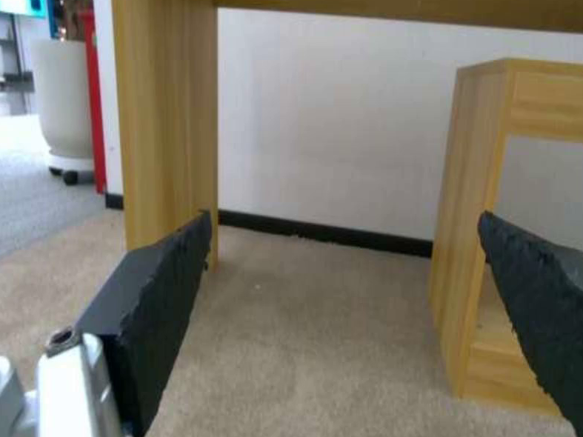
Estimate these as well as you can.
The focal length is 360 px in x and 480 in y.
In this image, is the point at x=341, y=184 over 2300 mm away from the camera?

No.

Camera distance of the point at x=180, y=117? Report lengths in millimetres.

916 mm.

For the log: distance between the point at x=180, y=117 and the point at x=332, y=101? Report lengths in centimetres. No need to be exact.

65 cm.

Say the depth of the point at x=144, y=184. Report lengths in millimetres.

800 mm.

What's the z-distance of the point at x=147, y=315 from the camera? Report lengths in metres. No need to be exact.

0.09 m.

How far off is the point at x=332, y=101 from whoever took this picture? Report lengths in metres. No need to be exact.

1.38 m.

